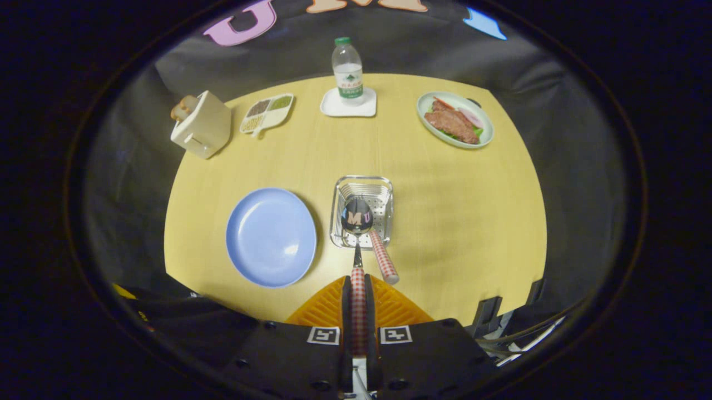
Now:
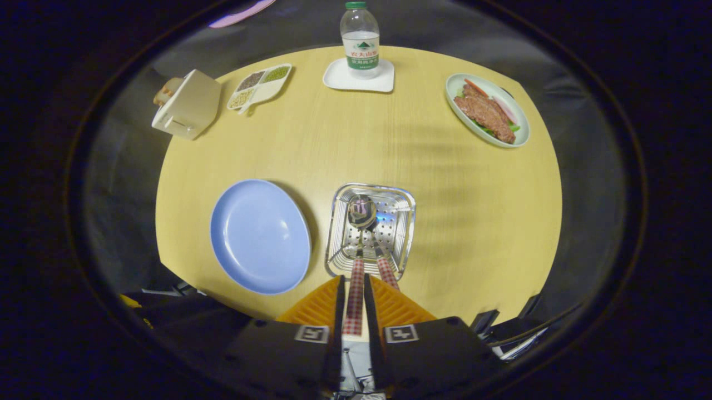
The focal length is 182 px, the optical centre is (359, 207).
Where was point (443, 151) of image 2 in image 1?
[419, 159]
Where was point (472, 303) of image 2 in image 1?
[472, 292]
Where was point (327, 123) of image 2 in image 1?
[325, 145]
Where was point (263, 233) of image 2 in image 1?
[274, 234]
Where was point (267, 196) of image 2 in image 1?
[278, 203]
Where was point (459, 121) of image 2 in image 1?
[430, 133]
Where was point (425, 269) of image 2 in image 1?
[416, 257]
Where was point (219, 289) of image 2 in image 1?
[228, 292]
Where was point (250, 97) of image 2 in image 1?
[260, 123]
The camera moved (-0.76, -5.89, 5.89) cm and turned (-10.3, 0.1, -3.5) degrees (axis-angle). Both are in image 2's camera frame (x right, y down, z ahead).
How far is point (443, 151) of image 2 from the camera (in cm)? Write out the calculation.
In image 1: (419, 159)
Lens distortion: too large to triangulate
Estimated depth ≈ 26.0 cm
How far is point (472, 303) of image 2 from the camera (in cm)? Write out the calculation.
In image 1: (472, 292)
Lens distortion: too large to triangulate
Estimated depth ≈ 24.1 cm
